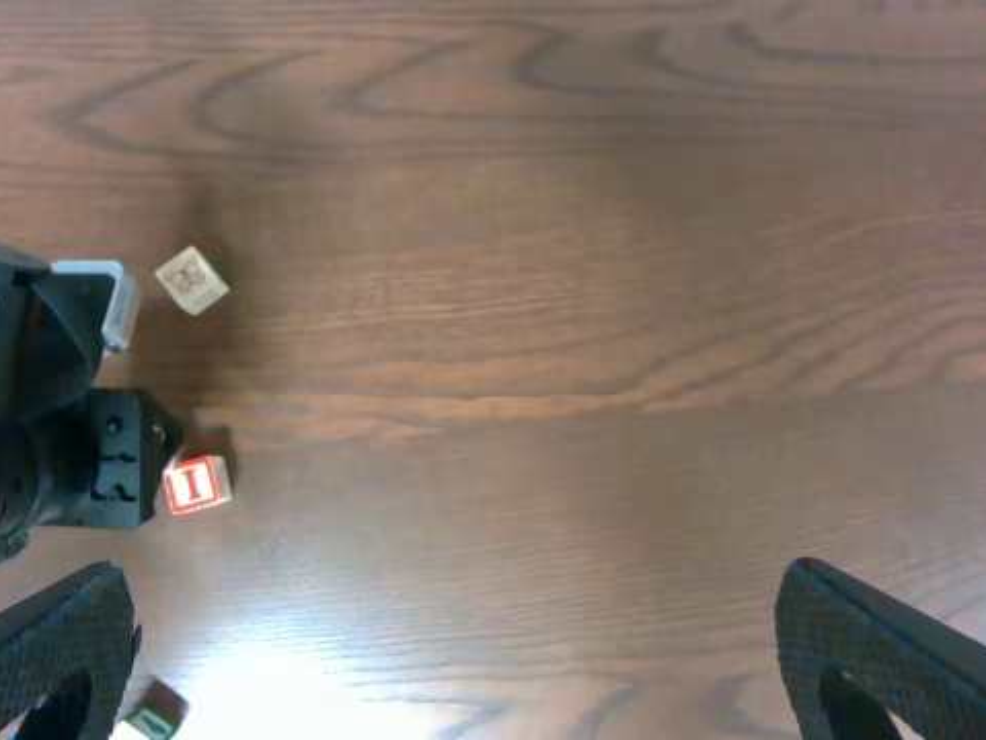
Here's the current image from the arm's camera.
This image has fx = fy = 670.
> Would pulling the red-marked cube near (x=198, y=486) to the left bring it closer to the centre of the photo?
no
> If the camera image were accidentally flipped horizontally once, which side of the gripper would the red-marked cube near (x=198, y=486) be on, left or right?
right
